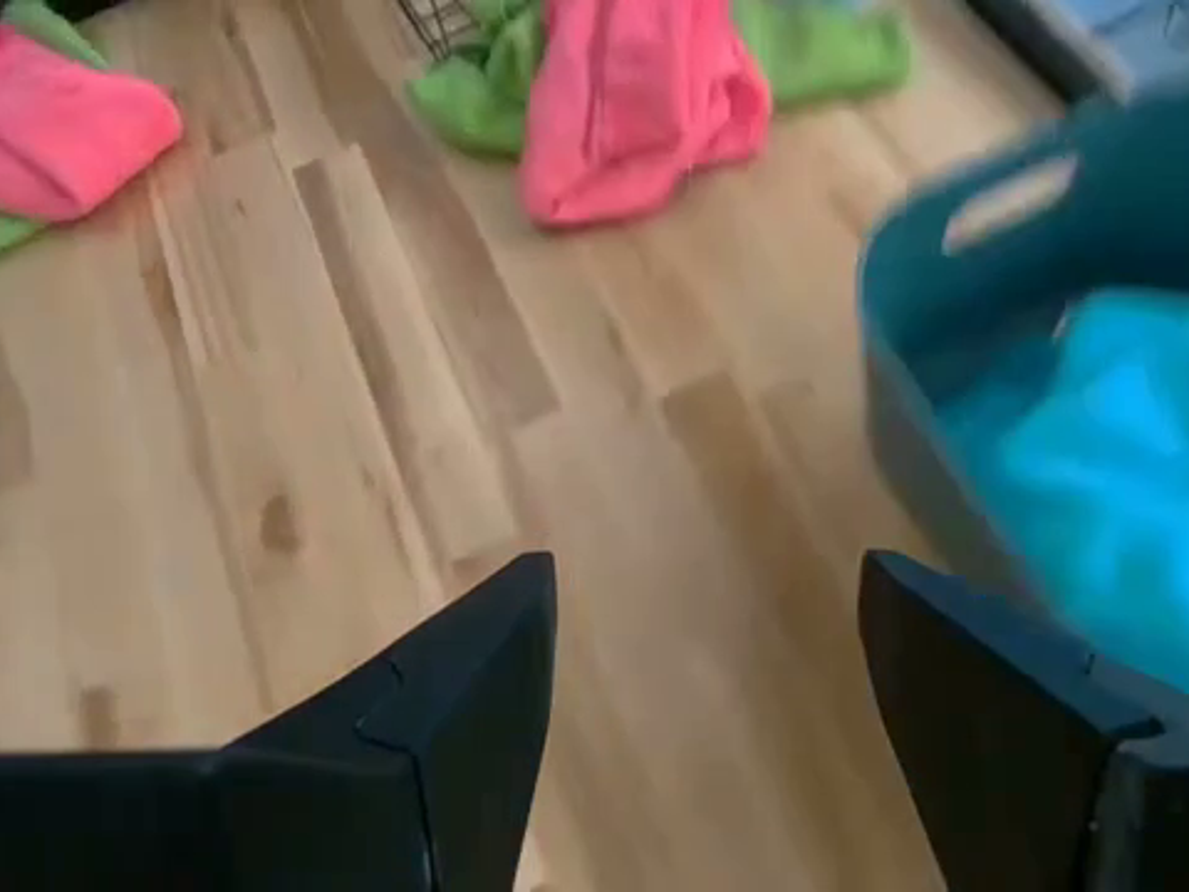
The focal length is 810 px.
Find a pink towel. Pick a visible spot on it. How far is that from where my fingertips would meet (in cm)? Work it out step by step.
Where the fingertips would meet: pixel (722, 583), depth ≈ 10.9 cm
Pink towel: pixel (647, 95), depth ≈ 42.0 cm
Forward = object depth − fingertip depth = 42.0 − 10.9 = 31.1 cm
Right of the fingertips ≈ -0.9 cm
Down from the fingertips ≈ -20.3 cm
Distance = √(forward² + right² + down²) = √(31.1² + (-0.9)² + (-20.3)²) = 37.1 cm
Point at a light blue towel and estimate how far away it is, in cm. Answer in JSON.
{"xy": [1187, 444], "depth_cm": 28.0}
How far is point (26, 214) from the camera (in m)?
0.48
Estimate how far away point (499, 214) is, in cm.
46.0
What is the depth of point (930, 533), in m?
0.35
